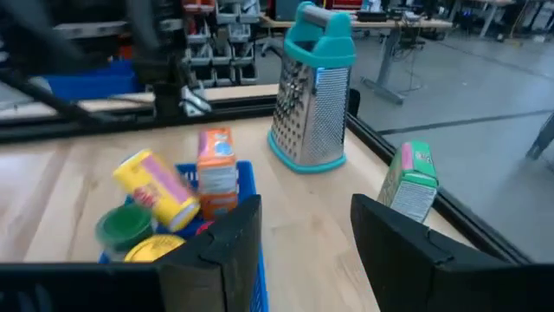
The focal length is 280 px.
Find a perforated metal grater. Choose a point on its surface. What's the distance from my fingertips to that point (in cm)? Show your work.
Where the fingertips would meet: at (305, 207), depth: about 10.9 cm
Perforated metal grater: at (306, 133), depth: about 44.4 cm
Ahead = object depth - fingertip depth = 44.4 - 10.9 = 33.5 cm
Right of the fingertips: about 3.4 cm
Down from the fingertips: about -5.9 cm
Distance = sqrt(ahead^2 + right^2 + down^2) = sqrt(33.5^2 + 3.4^2 + (-5.9)^2) = 34.2 cm
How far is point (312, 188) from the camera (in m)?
0.44
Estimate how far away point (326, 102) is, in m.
0.42
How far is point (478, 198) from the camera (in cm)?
174.3
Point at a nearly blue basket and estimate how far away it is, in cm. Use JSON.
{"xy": [187, 168], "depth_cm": 38.1}
